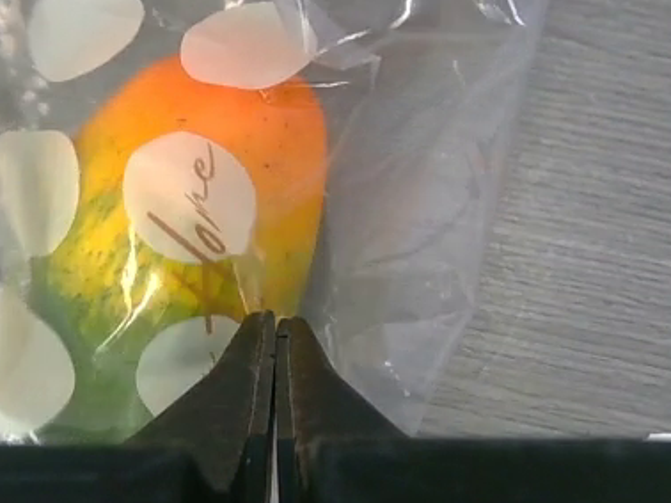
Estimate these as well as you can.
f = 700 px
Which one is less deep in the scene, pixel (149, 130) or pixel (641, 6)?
Pixel (149, 130).
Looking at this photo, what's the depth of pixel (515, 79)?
About 7.5 inches.
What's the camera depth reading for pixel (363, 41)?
About 7.2 inches.
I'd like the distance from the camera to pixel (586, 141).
About 7.7 inches.
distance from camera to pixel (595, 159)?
About 7.7 inches.
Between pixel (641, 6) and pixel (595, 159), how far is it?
About 1.6 inches.
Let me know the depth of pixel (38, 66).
About 7.0 inches.
